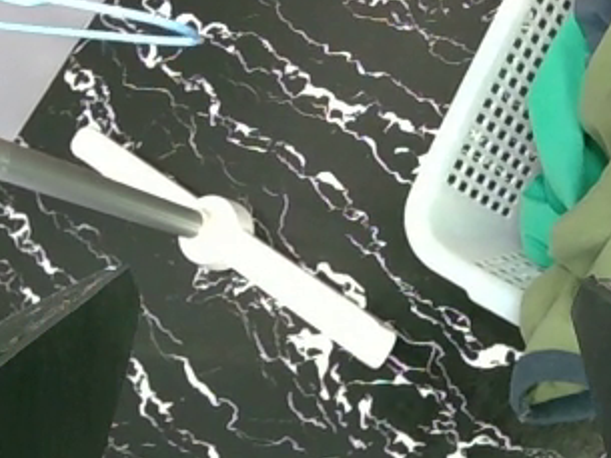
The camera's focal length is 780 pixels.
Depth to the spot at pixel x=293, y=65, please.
66.1 centimeters
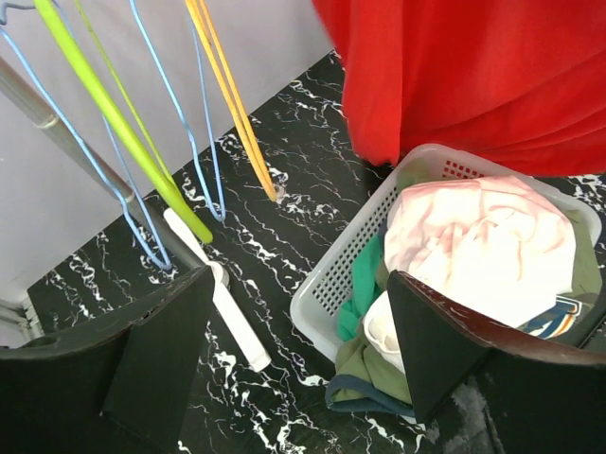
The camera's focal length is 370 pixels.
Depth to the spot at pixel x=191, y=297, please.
12.4 centimeters
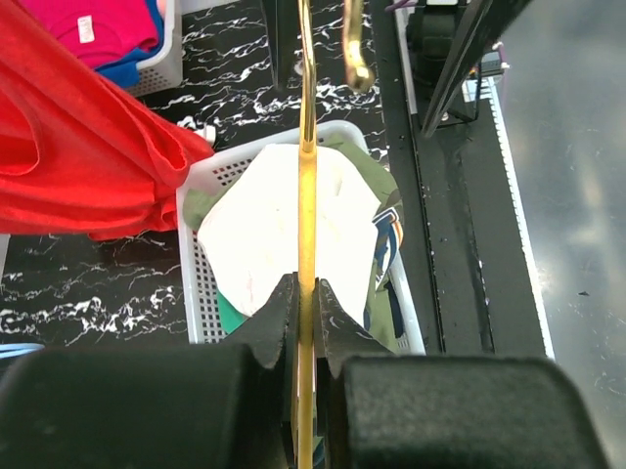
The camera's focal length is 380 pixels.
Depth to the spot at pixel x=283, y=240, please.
36.0 centimeters
